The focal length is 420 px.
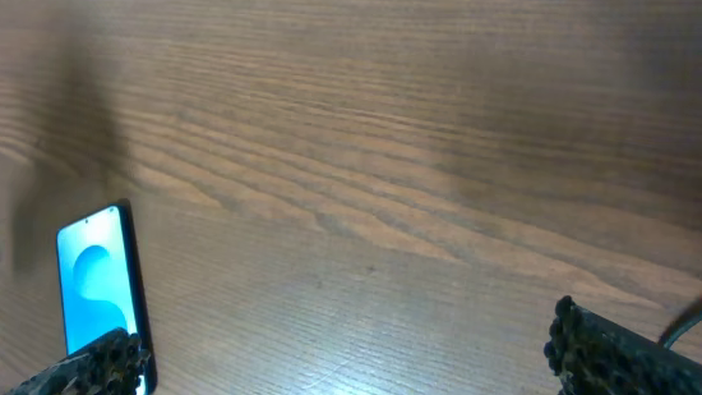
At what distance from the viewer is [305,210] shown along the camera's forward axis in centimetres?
30.0

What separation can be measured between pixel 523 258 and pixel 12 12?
0.574 metres

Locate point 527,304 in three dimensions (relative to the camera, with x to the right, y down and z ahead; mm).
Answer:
(105, 64, 251)

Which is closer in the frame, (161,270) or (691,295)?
(691,295)

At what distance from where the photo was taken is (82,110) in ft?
1.248

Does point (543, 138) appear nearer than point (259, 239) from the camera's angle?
Yes

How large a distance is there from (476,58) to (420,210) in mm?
113

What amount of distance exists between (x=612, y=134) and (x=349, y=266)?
0.183 metres

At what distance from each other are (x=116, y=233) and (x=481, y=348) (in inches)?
11.34

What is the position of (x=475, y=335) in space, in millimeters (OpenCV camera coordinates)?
(75, 84, 255)

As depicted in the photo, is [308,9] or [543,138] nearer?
[543,138]

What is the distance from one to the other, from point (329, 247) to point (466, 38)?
17.5cm

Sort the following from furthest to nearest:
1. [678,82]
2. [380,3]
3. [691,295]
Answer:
[380,3] → [678,82] → [691,295]

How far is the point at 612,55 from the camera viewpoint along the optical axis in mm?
270

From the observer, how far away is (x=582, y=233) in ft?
0.827

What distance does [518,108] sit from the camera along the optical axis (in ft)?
0.910

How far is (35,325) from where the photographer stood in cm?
34.3

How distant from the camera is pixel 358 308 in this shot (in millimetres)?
276

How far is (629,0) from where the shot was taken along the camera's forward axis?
0.274 meters

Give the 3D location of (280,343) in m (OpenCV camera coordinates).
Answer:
(-0.050, 0.101, 0.285)

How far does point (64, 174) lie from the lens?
1.215ft

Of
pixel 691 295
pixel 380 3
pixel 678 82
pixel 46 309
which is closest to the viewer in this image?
pixel 691 295
